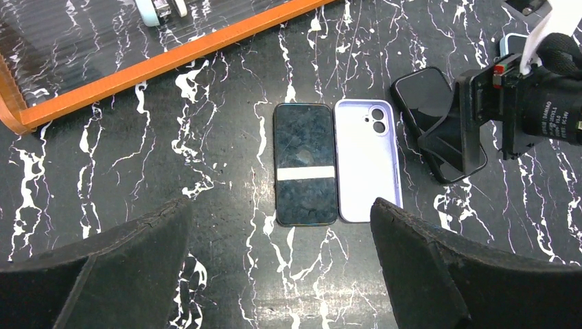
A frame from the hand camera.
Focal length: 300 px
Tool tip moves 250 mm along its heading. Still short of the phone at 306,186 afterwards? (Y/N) N
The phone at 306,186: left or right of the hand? right
